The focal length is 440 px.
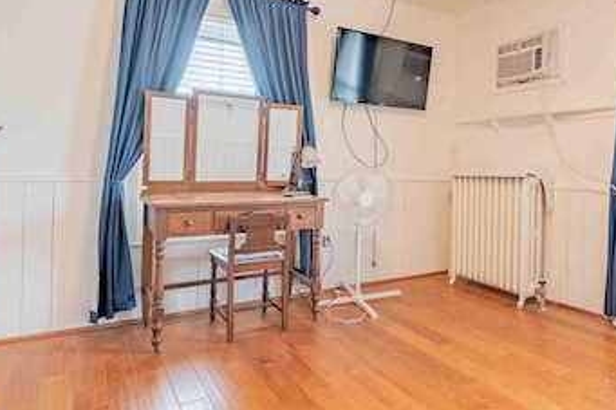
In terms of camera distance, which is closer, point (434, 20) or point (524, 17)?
point (524, 17)

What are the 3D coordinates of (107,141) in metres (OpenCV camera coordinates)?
(-1.16, -0.40, 2.91)

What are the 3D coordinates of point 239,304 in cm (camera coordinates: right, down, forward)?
(-42, 66, 326)

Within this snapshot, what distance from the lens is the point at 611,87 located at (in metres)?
2.58

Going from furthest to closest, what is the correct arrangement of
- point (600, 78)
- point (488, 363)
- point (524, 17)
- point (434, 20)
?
point (434, 20) → point (524, 17) → point (600, 78) → point (488, 363)

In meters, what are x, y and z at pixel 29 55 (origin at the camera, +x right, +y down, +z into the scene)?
(-1.51, -0.86, 2.73)

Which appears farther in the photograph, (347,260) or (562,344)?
(347,260)

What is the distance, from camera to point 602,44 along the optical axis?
103 inches

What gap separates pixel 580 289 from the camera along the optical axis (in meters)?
2.89

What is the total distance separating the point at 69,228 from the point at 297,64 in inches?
68.9

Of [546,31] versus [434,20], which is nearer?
[546,31]

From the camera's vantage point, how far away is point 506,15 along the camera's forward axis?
333cm

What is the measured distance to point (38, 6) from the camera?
271 cm

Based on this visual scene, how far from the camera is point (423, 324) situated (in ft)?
9.25

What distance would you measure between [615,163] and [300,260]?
2.23 m

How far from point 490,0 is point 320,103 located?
1.73 m

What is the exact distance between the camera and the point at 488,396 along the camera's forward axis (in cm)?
193

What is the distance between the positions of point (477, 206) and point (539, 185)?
0.52 m

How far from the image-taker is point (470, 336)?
8.43 feet

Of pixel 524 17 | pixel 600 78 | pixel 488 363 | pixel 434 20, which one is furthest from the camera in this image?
pixel 434 20

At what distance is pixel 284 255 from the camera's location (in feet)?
8.98

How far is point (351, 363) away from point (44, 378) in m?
1.42

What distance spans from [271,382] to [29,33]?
7.57 feet
